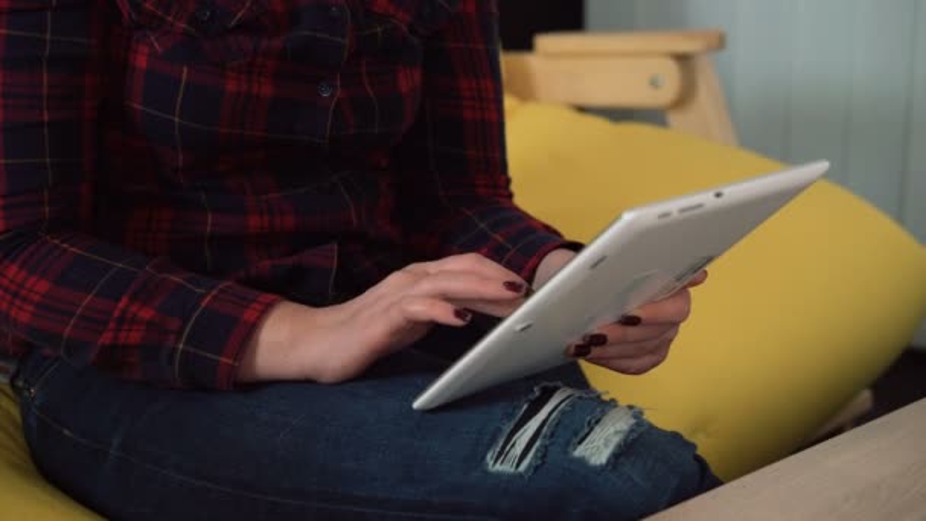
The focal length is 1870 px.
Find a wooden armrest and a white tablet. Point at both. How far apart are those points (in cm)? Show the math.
Wooden armrest: at (629, 43), depth ≈ 206.5 cm
White tablet: at (617, 278), depth ≈ 100.8 cm
Gap across the image ≈ 26.9 cm
Depth gap = 206.5 - 100.8 = 105.7 cm
Total distance = sqrt(gap across the image^2 + depth gap^2) = sqrt(26.9^2 + 105.7^2) = 109.1 cm
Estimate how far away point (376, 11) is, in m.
1.280
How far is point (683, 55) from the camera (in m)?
2.076
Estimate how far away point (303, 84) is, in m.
1.234
